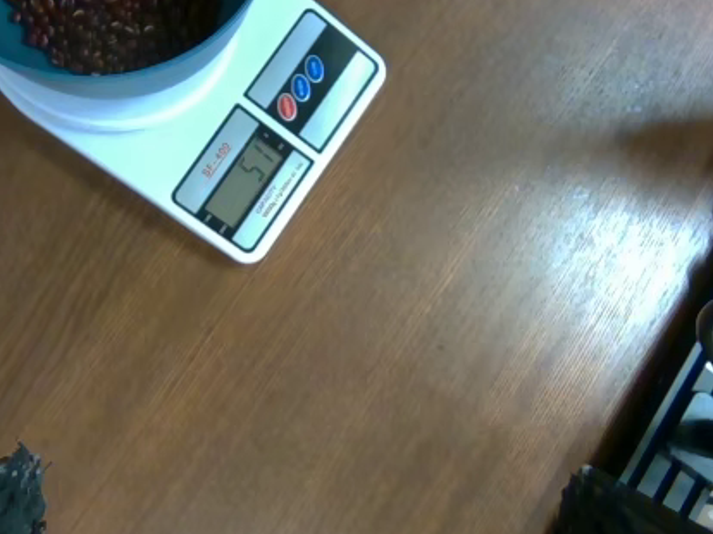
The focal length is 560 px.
Along the gripper's own axes, the scale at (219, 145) is offset from the fingertips by 5.2 cm to the left, 0.9 cm up and 25.3 cm forward.
The left/right gap between the gripper fingers and the display measures 4.5 cm to the left.
The estimated depth of the display from the camera is 32.1 cm.
